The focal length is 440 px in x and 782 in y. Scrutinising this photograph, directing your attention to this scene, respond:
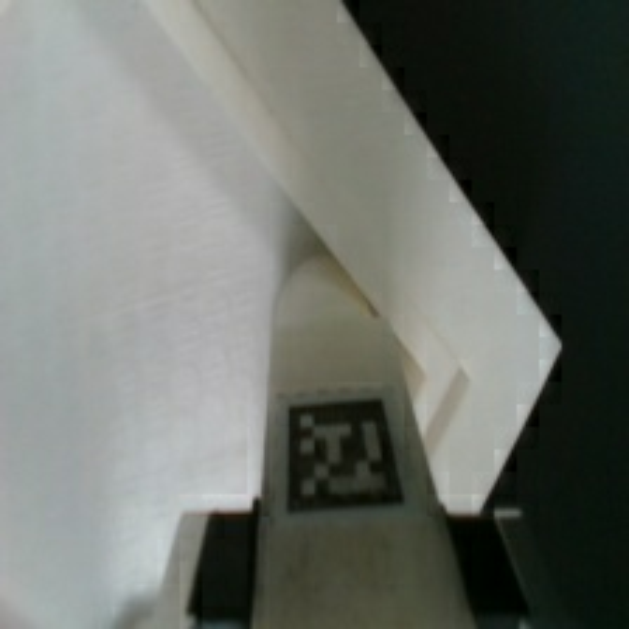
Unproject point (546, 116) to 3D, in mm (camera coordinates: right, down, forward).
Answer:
(73, -35, 143)

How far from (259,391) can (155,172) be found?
0.051 meters

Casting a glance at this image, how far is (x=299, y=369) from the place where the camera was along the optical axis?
0.094 metres

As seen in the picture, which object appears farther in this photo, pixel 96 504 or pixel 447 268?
pixel 96 504

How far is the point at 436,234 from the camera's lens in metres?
0.116

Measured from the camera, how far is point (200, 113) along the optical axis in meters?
0.128

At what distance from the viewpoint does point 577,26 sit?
138 millimetres

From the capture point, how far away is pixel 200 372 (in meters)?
0.145

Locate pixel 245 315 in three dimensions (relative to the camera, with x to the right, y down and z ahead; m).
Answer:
(-0.024, 0.001, 0.143)

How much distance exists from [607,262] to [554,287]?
20 mm

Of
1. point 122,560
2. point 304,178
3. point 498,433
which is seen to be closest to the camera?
point 304,178

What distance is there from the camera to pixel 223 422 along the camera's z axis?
14.9 centimetres

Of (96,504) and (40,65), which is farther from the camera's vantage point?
(96,504)

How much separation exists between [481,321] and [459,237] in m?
0.016

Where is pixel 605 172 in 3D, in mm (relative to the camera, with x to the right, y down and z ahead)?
(96, -26, 149)

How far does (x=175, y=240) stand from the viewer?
0.135 metres

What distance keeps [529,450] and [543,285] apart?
37mm

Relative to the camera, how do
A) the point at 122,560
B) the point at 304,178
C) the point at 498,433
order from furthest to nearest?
1. the point at 122,560
2. the point at 498,433
3. the point at 304,178

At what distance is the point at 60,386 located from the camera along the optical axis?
0.140 metres

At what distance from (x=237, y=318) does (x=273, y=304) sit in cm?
1.2

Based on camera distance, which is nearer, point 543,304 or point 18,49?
point 18,49

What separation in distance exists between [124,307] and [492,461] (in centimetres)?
11.4

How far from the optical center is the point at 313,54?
10.3 cm
